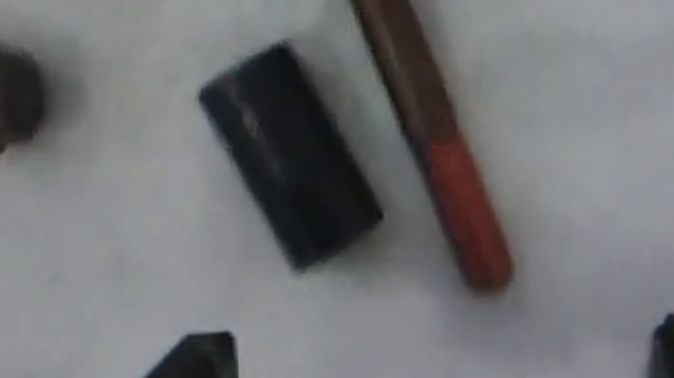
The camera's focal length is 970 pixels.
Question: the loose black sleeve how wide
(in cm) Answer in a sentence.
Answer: The real-world width of the loose black sleeve is close to 1.7 cm.

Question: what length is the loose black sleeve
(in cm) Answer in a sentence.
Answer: Measured along its longest side, the loose black sleeve is about 3.4 cm.

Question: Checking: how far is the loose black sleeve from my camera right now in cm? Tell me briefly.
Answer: The depth of the loose black sleeve is 15.3 cm.

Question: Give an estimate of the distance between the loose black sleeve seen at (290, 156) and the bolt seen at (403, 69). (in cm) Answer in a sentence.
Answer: The actual distance between the loose black sleeve and the bolt is close to 2.4 cm.

